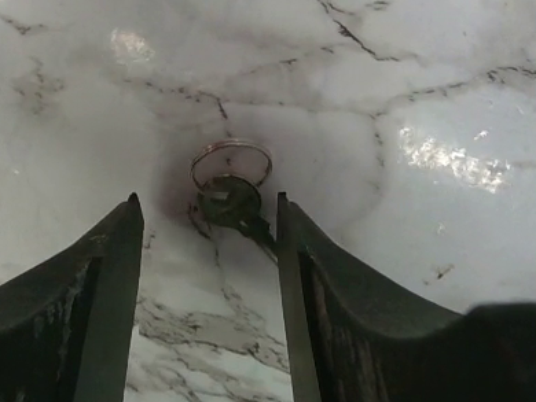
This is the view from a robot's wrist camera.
finger-to-ringed key at x=230, y=196 gap	10 mm
